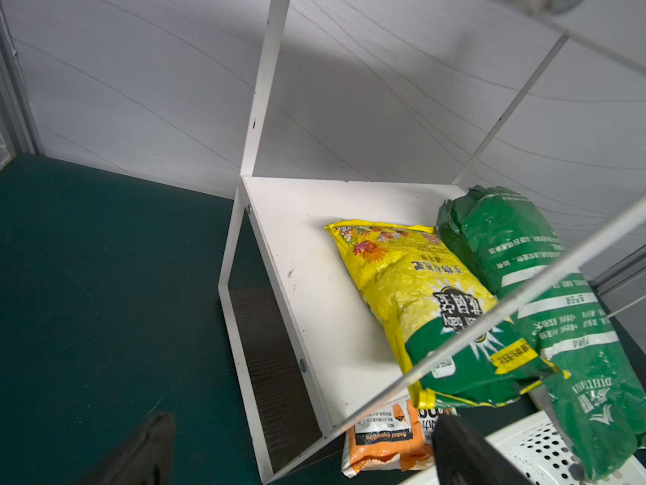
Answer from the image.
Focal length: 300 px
the green bag @ (495, 231) left-right relation to gripper - right
forward reach from fingertips to the green bag @ (495, 231) - 15.9 cm
